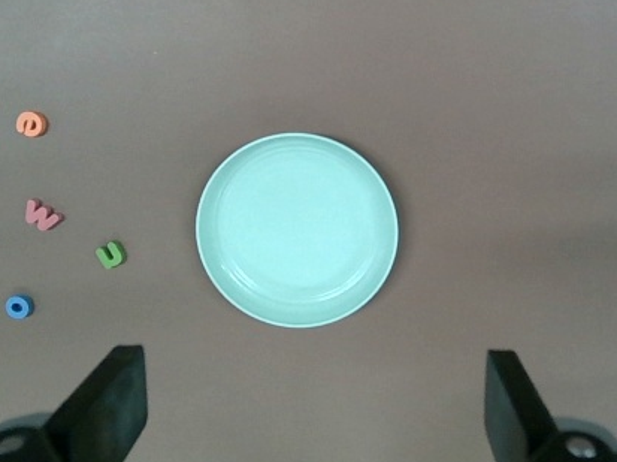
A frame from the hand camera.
State the distance between the gripper fingertips and the blue plate at (298, 223). No need to be exact.
Estimated at 43 cm.

